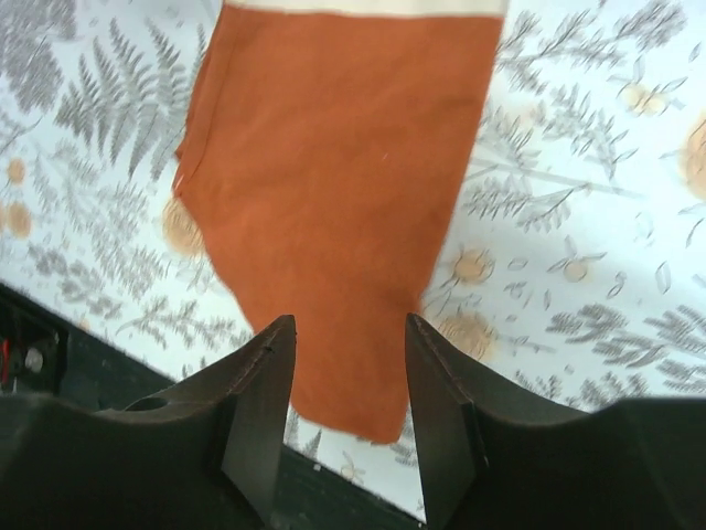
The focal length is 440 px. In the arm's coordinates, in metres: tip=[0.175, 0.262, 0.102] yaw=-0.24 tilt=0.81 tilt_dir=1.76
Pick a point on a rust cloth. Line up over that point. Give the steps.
Rust cloth: at (324, 151)
Going straight down, the gripper lands at: (417, 283)
Error right in the picture ≈ -0.051 m
Error up in the picture ≈ 0.068 m
Picture right, in the arm's axes = (cos(yaw), sin(yaw)) = (cos(-0.24), sin(-0.24)) = (0.971, -0.238)
Picture up, in the arm's axes = (-sin(yaw), cos(yaw)) = (0.238, 0.971)
Move = error right × picture right + error up × picture up = -0.051 × (0.971, -0.238) + 0.068 × (0.238, 0.971) = (-0.033, 0.078) m
New position = tip + move = (0.175, 0.262) + (-0.033, 0.078) = (0.142, 0.340) m
Distance to move = √((-0.033)² + 0.078²) = 0.085 m
Lined up before the move (within 0.02 m)? 0.085 ≥ 0.02, so no
